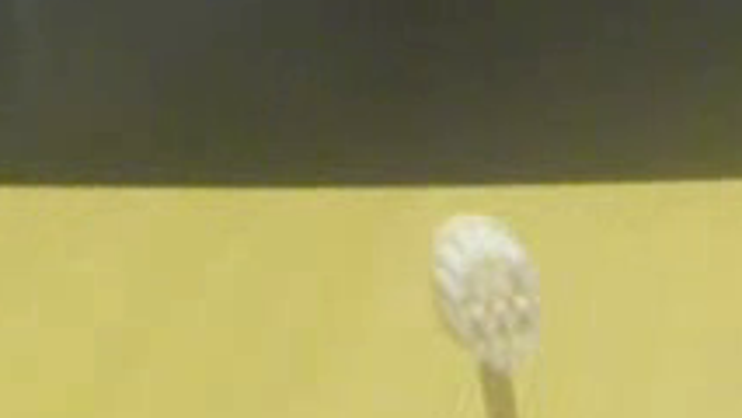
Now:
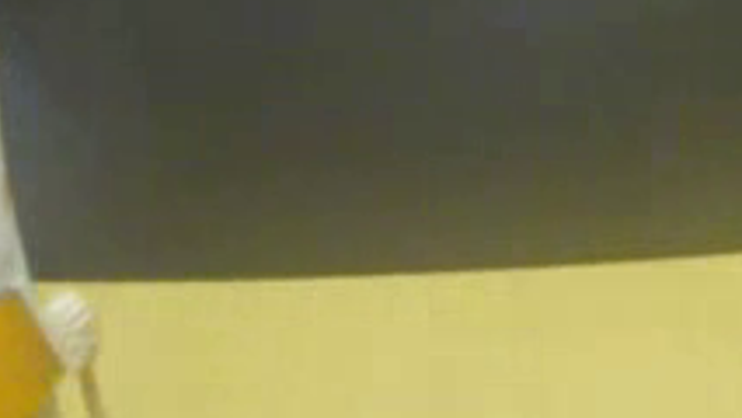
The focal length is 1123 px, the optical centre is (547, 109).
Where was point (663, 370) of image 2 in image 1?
out of view
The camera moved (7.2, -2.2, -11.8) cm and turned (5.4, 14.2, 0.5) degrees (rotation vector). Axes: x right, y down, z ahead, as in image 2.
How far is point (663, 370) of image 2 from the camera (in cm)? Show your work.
Same point in image 1: out of view, so can't triangulate
Depth ≈ 51.6 cm
